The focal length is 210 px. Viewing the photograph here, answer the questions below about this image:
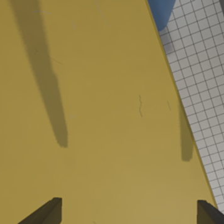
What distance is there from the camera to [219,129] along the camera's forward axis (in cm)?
72.3

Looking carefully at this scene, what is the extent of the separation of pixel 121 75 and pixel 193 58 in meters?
0.632

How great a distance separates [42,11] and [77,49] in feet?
0.123

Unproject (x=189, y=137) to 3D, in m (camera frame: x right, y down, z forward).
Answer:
(0.060, 0.020, 0.156)

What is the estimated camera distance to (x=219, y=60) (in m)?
0.687

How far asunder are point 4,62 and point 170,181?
0.532ft

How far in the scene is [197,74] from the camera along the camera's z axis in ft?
2.318

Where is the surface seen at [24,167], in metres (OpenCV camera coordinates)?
(-0.074, 0.047, 0.184)

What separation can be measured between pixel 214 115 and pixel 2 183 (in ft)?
2.321

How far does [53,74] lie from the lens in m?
0.166

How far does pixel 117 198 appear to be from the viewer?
0.174m

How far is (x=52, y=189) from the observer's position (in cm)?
18.3

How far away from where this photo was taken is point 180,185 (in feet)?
0.535

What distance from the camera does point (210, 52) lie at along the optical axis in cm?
68.7

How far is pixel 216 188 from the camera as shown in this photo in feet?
2.489

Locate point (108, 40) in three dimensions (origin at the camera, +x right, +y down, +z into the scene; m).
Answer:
(-0.003, -0.053, 0.155)
